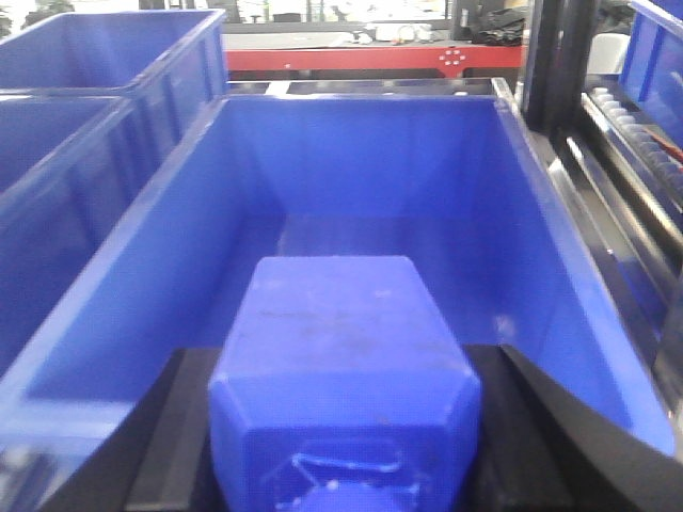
Seen from the camera, pixel (358, 344) lies at a depth of 8.5 cm.
distance from pixel (358, 344) to pixel (663, 365) is roughly 48.8 cm
Pixel (380, 442) appears at a camera distance of 7.4 cm.
Comparing pixel (558, 65) with pixel (663, 365), the nearer to the camera is pixel (663, 365).
Straight-line distance, pixel (558, 65) to pixel (238, 494): 99.4 cm.
